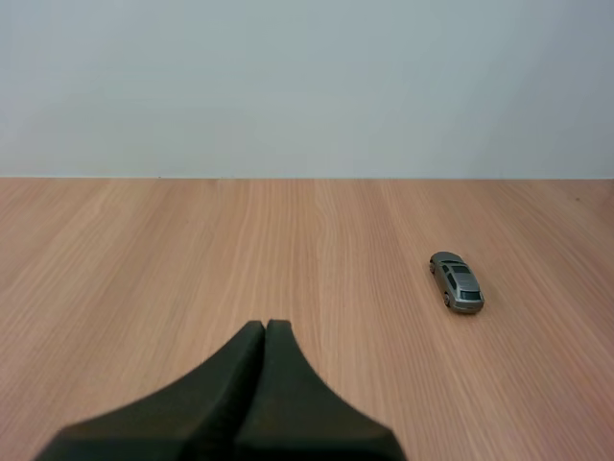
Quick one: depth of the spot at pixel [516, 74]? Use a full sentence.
The distance from the camera to the spot at pixel [516, 74] is 41.8 centimeters.
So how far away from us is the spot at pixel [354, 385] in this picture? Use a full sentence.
The photo places the spot at pixel [354, 385] at a depth of 24.2 centimeters.
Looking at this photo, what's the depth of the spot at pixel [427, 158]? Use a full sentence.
The spot at pixel [427, 158] sits 47.5 centimeters from the camera.
